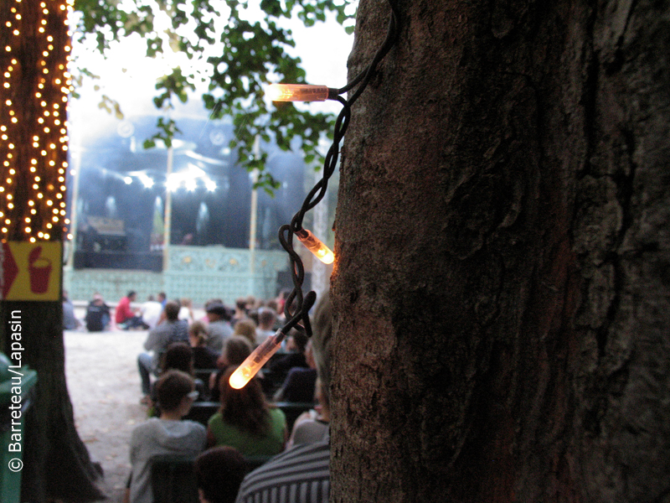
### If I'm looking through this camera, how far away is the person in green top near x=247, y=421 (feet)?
Approximately 13 ft.

